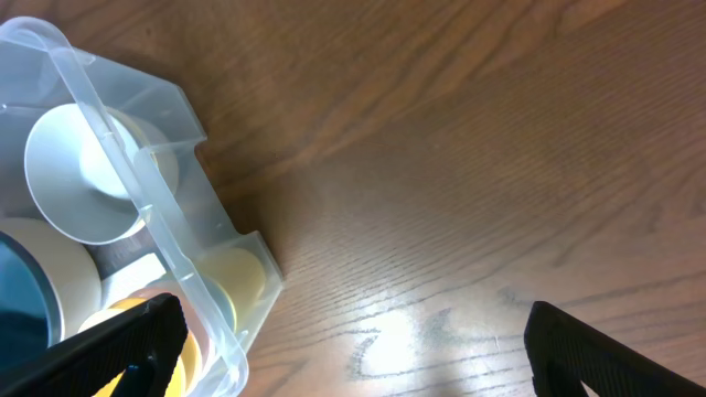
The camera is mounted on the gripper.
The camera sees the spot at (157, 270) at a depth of 38.6 cm.
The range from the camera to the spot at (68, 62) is 21.4 cm.
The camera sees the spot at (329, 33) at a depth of 31.1 cm.
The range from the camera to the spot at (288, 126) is 33.3 cm.
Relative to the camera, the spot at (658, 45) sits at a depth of 27.0 cm.
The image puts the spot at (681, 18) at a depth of 26.4 cm.
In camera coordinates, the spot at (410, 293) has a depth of 34.1 cm.
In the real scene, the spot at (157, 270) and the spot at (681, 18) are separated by 51.7 cm, point to point.
